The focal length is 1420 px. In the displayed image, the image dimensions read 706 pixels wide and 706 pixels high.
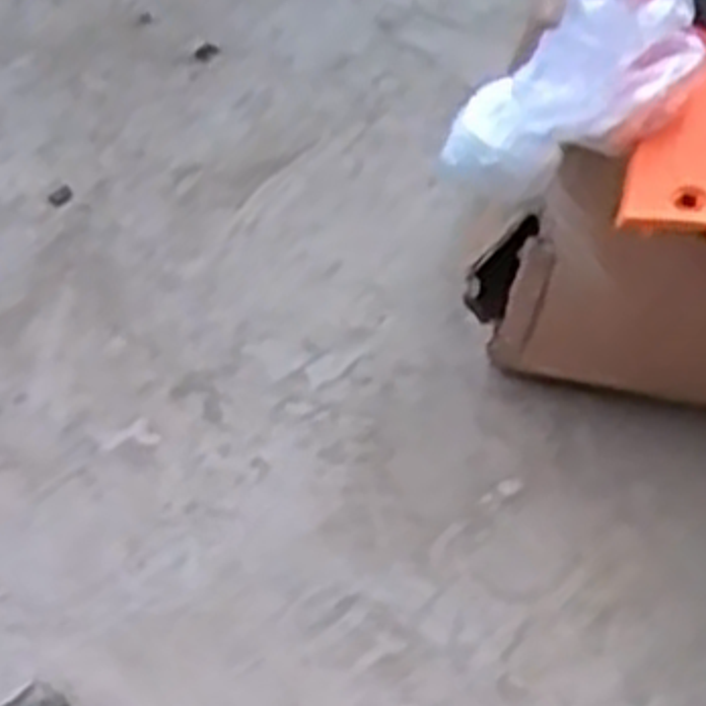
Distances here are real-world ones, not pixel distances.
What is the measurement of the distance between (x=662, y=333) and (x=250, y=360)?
28.8cm

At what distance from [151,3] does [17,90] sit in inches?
5.59

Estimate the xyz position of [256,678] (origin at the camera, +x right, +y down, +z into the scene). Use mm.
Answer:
(-58, 197, 849)

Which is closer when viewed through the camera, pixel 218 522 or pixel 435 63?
pixel 218 522

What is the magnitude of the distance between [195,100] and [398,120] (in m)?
0.166

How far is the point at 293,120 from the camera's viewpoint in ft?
3.822

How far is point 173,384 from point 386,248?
0.681 feet

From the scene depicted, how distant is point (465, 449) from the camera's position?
3.149ft

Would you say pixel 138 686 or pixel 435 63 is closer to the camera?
pixel 138 686

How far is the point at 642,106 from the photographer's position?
31.60 inches

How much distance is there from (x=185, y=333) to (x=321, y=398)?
11.5cm

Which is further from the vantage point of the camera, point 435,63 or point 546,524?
point 435,63

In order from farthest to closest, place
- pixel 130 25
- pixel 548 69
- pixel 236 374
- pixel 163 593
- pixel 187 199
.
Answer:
pixel 130 25 → pixel 187 199 → pixel 236 374 → pixel 163 593 → pixel 548 69

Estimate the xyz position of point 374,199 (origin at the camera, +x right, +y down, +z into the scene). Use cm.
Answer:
(1.6, -11.8, 112.0)

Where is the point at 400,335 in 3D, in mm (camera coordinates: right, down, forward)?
(34, -12, 1033)

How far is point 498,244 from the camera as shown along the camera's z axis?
38.25 inches

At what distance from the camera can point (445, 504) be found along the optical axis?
3.069ft

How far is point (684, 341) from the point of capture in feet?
2.915

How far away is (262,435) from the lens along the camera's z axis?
968 millimetres

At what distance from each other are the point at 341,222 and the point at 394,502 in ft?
0.859

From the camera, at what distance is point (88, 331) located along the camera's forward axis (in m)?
1.016

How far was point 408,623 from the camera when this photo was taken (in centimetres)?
88.6

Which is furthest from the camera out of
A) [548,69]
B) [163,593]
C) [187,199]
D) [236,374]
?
[187,199]
